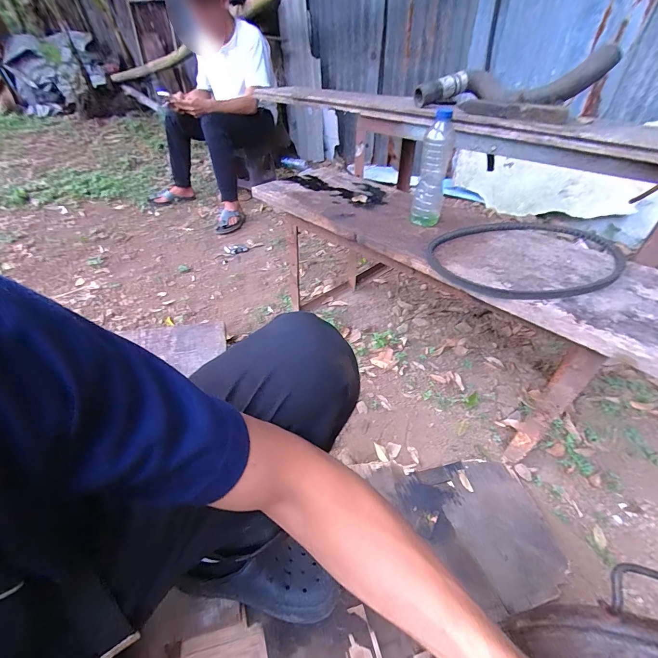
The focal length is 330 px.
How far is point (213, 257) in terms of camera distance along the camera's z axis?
1.507m

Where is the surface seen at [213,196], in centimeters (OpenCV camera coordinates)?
(-70.9, -80.9, 203.2)

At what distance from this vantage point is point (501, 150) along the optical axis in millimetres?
751

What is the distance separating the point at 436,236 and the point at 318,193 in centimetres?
38.6

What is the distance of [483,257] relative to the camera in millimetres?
665

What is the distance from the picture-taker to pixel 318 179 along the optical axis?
40.50 inches

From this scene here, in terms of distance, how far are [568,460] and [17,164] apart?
301.9 cm

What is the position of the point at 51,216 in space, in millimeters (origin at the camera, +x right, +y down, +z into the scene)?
(-1439, -583, 1721)

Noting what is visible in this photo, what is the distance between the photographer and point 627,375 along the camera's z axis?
1.007 metres

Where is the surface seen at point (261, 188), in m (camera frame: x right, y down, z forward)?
(-0.193, -0.403, 0.952)

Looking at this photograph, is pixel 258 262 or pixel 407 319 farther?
pixel 258 262

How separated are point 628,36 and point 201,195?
208.0 centimetres

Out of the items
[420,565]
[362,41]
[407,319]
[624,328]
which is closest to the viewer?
[420,565]

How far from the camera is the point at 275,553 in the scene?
531 millimetres

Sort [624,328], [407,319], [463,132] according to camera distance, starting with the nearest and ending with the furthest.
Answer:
[624,328] → [463,132] → [407,319]

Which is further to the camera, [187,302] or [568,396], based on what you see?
[187,302]

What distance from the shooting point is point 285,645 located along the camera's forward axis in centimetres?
53.5

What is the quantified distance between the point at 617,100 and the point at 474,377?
135.8 centimetres

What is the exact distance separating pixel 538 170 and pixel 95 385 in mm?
2005

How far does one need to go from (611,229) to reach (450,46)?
4.007 ft

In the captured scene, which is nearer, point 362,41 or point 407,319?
point 407,319

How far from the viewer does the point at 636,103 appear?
132.6 cm

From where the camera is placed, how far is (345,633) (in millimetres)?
549
